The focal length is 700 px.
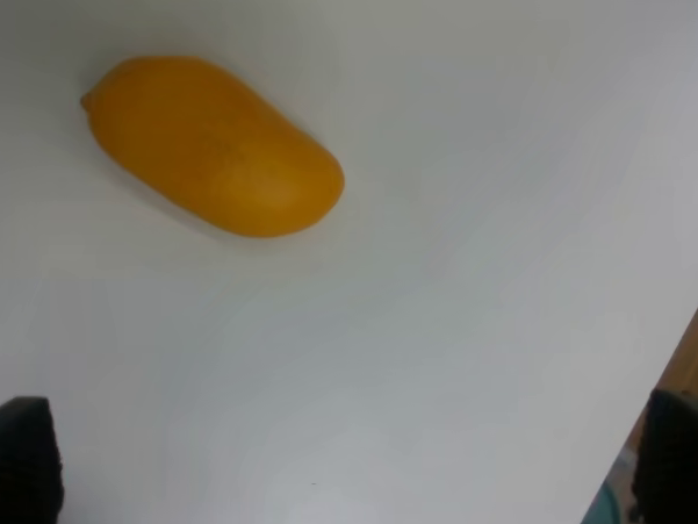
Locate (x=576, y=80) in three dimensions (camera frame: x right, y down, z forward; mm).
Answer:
(129, -103, 401)

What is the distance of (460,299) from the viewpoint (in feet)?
1.279

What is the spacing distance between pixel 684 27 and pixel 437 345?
236 mm

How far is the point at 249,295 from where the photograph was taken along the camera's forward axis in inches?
14.42

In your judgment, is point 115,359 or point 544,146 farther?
point 544,146

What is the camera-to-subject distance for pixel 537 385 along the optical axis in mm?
400

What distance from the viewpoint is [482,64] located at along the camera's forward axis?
0.390 metres

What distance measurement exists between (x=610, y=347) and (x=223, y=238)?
0.753 feet

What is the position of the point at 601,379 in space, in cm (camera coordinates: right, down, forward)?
(14.5, 6.8, 40.8)

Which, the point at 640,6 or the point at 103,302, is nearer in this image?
the point at 103,302

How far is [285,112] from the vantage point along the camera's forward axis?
1.210 ft

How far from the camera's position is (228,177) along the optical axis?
310 millimetres

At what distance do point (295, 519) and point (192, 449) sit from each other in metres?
0.067

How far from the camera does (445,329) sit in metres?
0.388

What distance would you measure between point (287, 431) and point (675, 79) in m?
0.300

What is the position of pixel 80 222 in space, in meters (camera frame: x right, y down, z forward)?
(-0.133, -0.020, 0.350)

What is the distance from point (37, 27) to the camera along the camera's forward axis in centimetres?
34.5

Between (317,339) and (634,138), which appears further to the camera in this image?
(634,138)

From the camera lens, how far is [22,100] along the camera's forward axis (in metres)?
0.344

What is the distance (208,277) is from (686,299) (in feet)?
0.912

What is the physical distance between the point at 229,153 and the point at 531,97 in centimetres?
18.4
